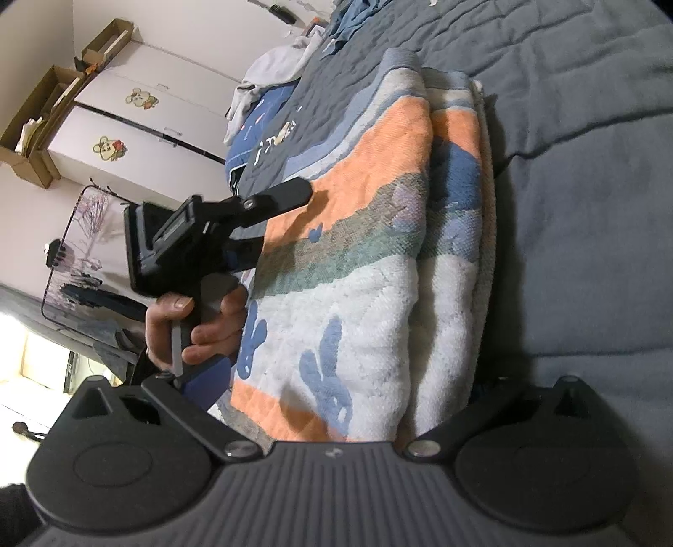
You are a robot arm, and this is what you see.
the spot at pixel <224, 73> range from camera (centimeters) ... 193.8
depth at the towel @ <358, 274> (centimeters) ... 11.4
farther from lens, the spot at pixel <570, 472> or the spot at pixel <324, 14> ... spot at pixel <324, 14>
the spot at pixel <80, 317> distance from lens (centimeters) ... 155.0
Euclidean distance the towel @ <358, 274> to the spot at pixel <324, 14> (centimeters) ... 201.0
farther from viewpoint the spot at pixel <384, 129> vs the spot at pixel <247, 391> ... spot at pixel <247, 391>
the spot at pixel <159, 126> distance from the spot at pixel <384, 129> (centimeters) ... 217.4
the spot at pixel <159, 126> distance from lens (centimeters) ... 166.7
